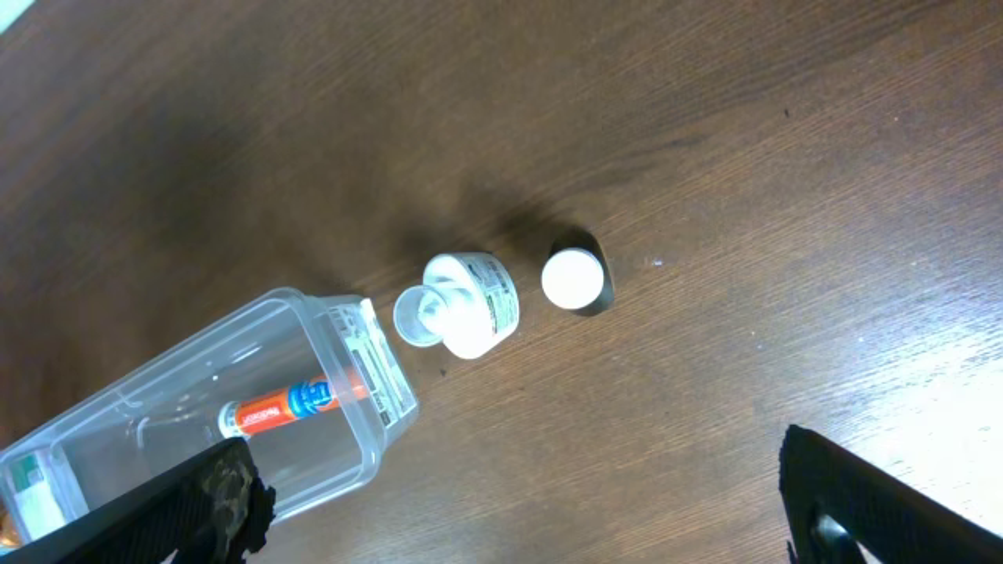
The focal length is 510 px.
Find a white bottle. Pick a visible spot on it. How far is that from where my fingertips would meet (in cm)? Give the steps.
Where the fingertips would meet: pixel (495, 466), depth ≈ 9.5 cm
White bottle: pixel (458, 312), depth ≈ 27.3 cm
Ahead = object depth − fingertip depth = 27.3 − 9.5 = 17.8 cm
Right of the fingertips ≈ -2.0 cm
Down from the fingertips ≈ -1.7 cm
Straight-line distance = √(ahead² + right² + down²) = √(17.8² + (-2.0)² + (-1.7)²) = 18.0 cm
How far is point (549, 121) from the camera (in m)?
0.359
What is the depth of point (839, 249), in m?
0.318
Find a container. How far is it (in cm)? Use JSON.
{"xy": [353, 417], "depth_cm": 30.7}
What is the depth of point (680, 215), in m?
0.341
